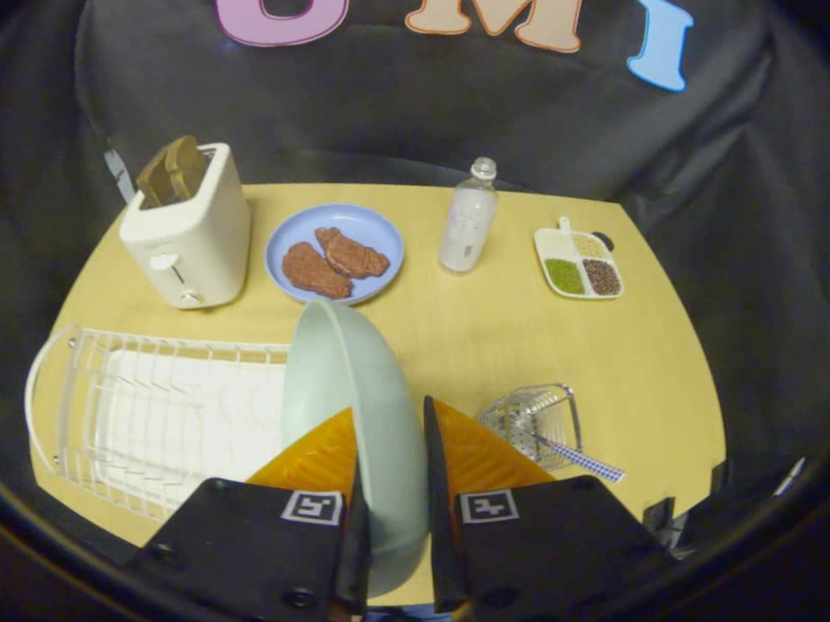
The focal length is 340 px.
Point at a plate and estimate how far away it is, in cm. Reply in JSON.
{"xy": [359, 222], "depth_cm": 52.0}
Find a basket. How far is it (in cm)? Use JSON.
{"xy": [172, 403], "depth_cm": 30.6}
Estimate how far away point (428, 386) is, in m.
0.371
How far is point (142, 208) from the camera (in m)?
0.306
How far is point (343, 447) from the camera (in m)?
0.100
